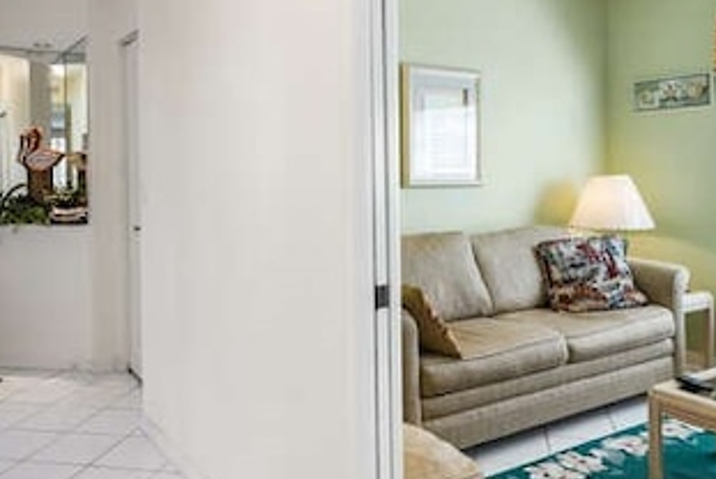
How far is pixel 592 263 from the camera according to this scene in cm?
389

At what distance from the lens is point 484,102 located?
4209 mm

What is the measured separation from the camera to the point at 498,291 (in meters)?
3.76

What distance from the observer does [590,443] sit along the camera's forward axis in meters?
3.21

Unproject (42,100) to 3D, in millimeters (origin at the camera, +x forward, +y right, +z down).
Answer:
(4390, -2096, -935)

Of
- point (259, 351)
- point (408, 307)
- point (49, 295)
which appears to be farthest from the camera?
point (49, 295)

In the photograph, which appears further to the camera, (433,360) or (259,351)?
(433,360)

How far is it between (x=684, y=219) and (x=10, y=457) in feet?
13.1

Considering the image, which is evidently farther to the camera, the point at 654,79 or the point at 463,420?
the point at 654,79

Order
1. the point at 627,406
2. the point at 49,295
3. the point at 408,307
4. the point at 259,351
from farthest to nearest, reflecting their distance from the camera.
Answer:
the point at 49,295 > the point at 627,406 > the point at 408,307 > the point at 259,351

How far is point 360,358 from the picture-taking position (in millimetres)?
1691

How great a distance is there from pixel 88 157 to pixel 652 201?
12.1ft

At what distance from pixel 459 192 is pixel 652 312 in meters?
1.25

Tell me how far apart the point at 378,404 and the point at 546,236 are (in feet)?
8.81

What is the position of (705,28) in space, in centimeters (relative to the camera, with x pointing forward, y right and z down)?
(412, 216, -132)

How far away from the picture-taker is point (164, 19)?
2835mm

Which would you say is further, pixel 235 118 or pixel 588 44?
pixel 588 44

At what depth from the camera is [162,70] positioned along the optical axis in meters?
2.89

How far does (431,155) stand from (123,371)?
2.40 meters

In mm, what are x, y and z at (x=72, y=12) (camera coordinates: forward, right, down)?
(4249, -1862, -1485)

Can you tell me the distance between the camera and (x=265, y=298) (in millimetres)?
2099

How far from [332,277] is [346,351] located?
0.19 meters

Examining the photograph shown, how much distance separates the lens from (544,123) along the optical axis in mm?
4472
